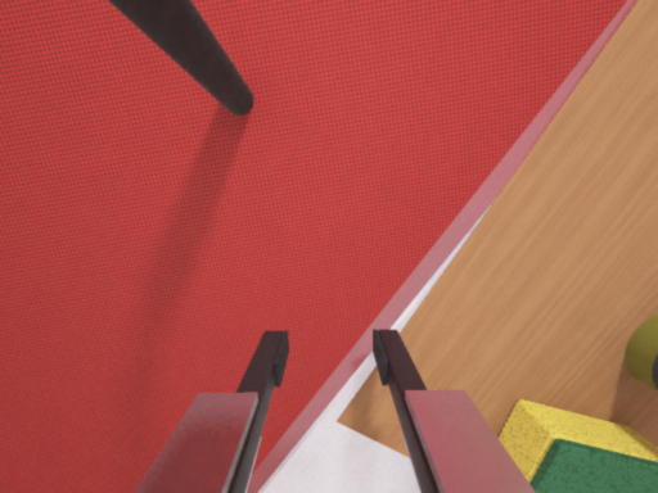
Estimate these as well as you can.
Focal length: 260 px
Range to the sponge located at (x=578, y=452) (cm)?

about 14.6 cm

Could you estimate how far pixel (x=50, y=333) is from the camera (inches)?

about 34.6 in

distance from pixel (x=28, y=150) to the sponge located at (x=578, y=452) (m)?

about 1.276 m

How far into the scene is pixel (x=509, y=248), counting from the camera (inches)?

about 6.2 in

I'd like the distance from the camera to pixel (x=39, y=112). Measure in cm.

about 74.6 cm

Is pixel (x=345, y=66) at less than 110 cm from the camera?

yes

